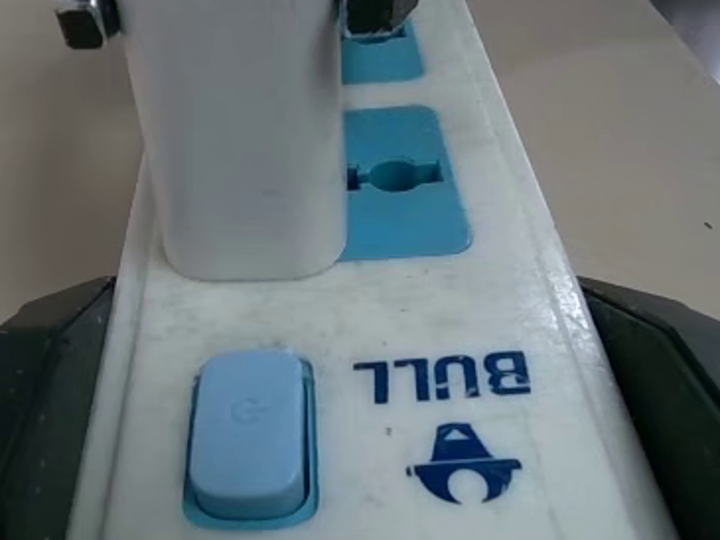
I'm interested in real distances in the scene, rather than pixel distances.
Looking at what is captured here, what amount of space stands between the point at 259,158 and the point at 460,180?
3.7 centimetres

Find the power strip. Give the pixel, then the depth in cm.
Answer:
(498, 367), 8.6 cm

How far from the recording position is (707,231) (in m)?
0.155

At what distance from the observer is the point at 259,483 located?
0.072m

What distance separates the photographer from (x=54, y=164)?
0.163m

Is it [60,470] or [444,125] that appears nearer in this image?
[60,470]

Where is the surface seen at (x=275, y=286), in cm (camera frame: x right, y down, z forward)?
(-1.0, 0.2, 9.5)

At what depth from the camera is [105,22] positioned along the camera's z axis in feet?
0.238

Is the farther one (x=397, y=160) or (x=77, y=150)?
(x=77, y=150)

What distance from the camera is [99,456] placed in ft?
0.252

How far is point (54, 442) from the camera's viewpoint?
71 millimetres

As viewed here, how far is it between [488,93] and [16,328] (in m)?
0.082

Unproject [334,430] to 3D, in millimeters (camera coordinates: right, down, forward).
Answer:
(-3, 17, 81)

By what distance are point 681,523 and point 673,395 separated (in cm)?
1.2

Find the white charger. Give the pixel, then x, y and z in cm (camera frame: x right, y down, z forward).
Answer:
[223,50], at (-1.3, -2.2, 7.4)

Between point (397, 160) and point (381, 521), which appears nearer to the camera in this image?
point (381, 521)

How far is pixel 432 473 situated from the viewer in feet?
0.254

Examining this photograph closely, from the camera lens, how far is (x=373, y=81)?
0.424 feet
